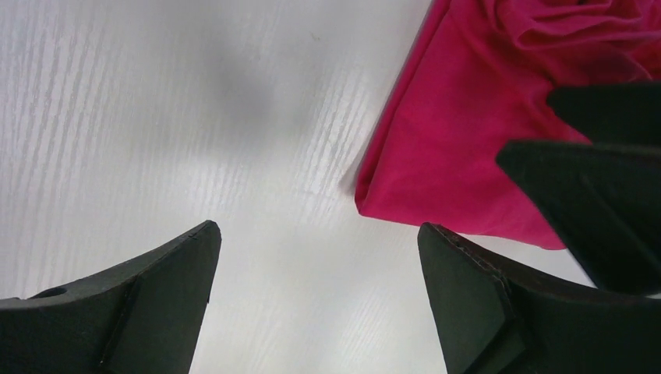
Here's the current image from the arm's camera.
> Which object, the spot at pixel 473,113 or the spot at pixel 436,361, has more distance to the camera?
spot at pixel 436,361
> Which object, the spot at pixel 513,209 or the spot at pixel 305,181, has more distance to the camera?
spot at pixel 513,209
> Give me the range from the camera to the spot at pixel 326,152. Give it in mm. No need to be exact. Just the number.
210
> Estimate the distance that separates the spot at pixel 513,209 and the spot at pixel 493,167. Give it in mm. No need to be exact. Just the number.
39
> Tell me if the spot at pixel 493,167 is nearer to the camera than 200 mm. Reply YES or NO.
NO
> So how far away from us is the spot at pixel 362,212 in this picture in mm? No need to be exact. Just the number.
220
